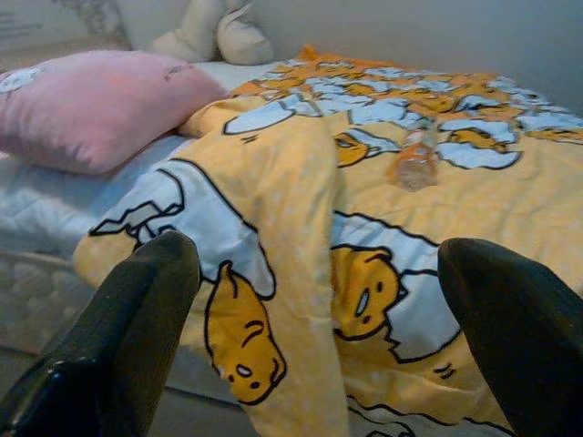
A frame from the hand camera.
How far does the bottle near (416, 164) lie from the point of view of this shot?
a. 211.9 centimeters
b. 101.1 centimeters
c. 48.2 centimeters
c.
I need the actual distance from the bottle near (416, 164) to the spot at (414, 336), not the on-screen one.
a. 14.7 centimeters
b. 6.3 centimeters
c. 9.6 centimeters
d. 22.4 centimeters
d.
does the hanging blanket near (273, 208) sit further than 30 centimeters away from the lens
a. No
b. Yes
b.
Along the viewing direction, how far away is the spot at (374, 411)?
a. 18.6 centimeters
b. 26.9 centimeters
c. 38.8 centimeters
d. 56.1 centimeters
c.
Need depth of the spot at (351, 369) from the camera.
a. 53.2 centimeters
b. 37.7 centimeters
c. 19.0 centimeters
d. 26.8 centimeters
b.
